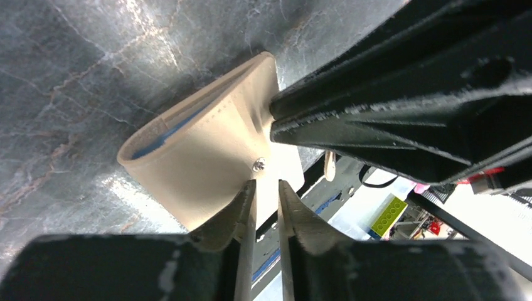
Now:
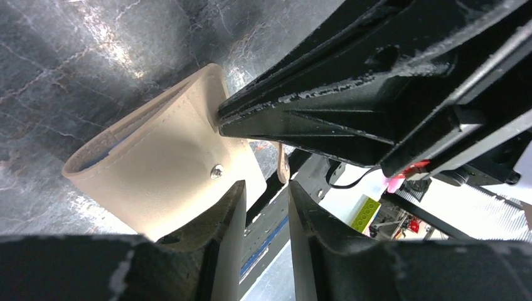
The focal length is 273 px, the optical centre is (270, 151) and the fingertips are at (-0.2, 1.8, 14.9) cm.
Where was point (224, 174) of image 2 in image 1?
[268, 168]
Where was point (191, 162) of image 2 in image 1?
[238, 155]
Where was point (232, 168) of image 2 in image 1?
[275, 162]
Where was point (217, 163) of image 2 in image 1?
[260, 156]
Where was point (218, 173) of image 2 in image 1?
[260, 166]
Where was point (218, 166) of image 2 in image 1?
[261, 159]
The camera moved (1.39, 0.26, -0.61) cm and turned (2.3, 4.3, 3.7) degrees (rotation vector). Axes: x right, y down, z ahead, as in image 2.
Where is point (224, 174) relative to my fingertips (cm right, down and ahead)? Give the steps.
In image 1: (268, 168)
Lens distortion: small
With the camera's turn undone = (268, 168) rotated by (-2.3, -4.3, -3.7) degrees = (249, 180)
Parallax in x = 249 - 224 = 25 px
Pixels from centre = 249 - 270 = -21 px
Depth = (focal length * move right - pixels from centre * move ahead) / parallax = (273 * 1.39 - (-21) * (-0.61)) / 25 = (379.47 - 12.81) / 25 = 366.66 / 25 = 14.7 cm
Right of the camera = (x - centre x) * depth / focal length = (224 - 270) * 14.7 / 273 = -2.5 cm
Down from the camera = (y - centre y) * depth / focal length = (174 - 151) * 14.7 / 273 = 1.2 cm
Offset = (right, down, depth) - fingertips = (-2.5, 1.2, 14.7) - (-0.2, 1.8, 14.9) = (-2.3, -0.6, -0.2) cm
Between the fingers? maybe
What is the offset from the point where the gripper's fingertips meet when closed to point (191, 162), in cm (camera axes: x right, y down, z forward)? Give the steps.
In image 1: (238, 155)
Lens distortion: small
With the camera's turn undone = (238, 155) rotated by (-2.3, -4.3, -3.7) degrees = (218, 169)
Parallax in x = 218 - 191 = 27 px
Pixels from centre = 218 - 270 = -52 px
Depth = (focal length * move right - pixels from centre * move ahead) / parallax = (273 * 1.39 - (-52) * (-0.61)) / 27 = (379.47 - 31.72) / 27 = 347.75 / 27 = 12.9 cm
Right of the camera = (x - centre x) * depth / focal length = (191 - 270) * 12.9 / 273 = -3.7 cm
Down from the camera = (y - centre y) * depth / focal length = (162 - 151) * 12.9 / 273 = 0.5 cm
Offset = (right, down, depth) - fingertips = (-3.7, 0.5, 12.9) - (-0.2, 1.8, 14.9) = (-3.5, -1.3, -2.0) cm
Between the fingers? no
